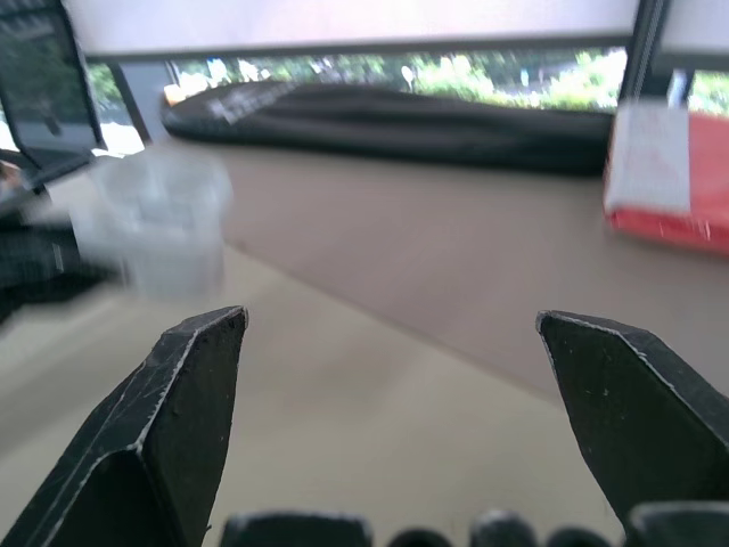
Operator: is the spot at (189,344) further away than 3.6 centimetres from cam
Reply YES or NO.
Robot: YES
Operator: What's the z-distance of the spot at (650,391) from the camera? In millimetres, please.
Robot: 68 millimetres
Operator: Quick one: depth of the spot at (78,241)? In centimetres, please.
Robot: 15.8 centimetres
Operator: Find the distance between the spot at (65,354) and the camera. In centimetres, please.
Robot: 33.2 centimetres
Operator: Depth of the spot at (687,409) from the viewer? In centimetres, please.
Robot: 6.1 centimetres
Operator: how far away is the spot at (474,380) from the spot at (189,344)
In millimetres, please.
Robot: 220 millimetres
